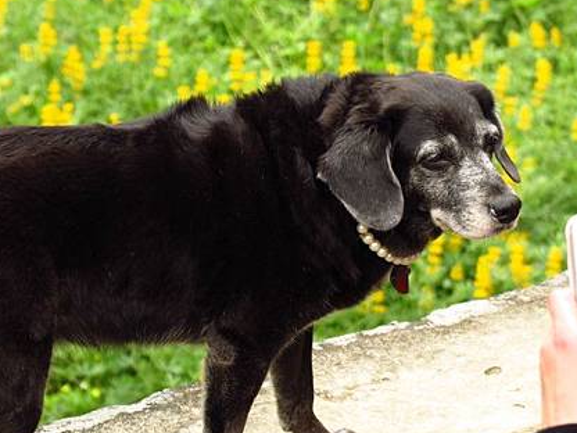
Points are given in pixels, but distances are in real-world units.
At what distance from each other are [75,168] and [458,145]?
101 centimetres

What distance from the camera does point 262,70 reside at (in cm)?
646

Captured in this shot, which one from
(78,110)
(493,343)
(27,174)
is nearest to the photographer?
(27,174)

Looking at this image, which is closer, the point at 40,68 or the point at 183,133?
the point at 183,133

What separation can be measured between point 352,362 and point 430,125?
1.12 metres

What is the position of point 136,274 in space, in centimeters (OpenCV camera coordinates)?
(-39, 15, 353)

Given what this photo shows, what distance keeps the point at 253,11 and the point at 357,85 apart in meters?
3.15

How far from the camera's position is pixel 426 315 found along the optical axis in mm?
4872

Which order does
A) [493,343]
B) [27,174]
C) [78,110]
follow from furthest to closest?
[78,110], [493,343], [27,174]

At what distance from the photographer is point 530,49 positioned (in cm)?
663

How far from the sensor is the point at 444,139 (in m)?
3.64

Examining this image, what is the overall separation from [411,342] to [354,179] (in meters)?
1.18

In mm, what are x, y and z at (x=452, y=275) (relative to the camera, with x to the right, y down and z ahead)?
(637, 229, 5318)

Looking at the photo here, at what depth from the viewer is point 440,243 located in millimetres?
5490

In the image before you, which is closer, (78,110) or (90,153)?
(90,153)

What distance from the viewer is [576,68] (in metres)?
6.57

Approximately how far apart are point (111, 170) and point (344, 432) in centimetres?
105

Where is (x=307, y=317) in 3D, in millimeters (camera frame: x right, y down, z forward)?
(50, 266, 3644)

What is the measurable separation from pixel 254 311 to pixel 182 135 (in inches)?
19.7

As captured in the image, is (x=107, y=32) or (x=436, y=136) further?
(x=107, y=32)

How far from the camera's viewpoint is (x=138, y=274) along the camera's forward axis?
11.6ft

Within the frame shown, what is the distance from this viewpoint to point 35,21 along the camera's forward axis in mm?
6469

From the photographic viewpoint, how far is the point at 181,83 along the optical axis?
6.19 metres
